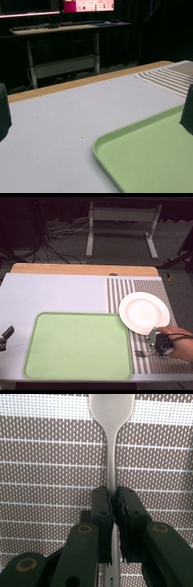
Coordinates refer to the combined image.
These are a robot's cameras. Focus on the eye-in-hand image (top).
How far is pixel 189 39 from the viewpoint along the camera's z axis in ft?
3.47

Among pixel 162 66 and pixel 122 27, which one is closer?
pixel 162 66

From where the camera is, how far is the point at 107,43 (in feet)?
7.67

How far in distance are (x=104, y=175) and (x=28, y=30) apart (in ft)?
4.50

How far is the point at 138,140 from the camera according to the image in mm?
302

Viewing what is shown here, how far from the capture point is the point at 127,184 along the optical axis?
0.23 metres

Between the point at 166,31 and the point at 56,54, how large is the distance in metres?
1.19

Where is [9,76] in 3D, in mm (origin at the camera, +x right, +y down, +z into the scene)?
(-932, -210, 1787)

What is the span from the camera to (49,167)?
0.25 m

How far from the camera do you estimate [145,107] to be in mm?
406

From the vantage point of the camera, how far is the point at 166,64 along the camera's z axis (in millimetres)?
722

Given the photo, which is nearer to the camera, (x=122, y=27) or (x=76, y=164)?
(x=76, y=164)

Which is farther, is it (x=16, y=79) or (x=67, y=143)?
(x=16, y=79)

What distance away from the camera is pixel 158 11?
1.29 meters

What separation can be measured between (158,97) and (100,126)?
19.0 centimetres

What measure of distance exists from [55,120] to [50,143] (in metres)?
0.07

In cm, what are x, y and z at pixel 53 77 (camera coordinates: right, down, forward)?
(-50.8, -22.2, 201.5)
